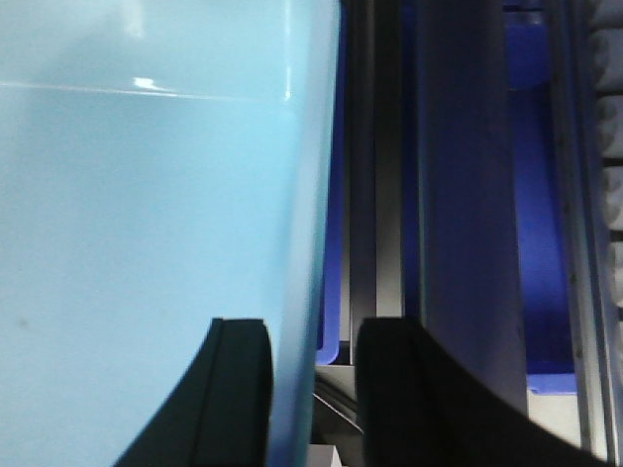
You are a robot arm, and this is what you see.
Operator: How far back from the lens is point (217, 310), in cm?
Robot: About 21.8 centimeters
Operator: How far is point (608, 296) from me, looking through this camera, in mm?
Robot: About 234 millimeters
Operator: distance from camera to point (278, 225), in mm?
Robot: About 241 millimeters
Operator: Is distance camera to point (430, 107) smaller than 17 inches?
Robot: Yes
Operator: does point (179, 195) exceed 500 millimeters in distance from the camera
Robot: No
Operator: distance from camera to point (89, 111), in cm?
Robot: About 22.0 centimeters
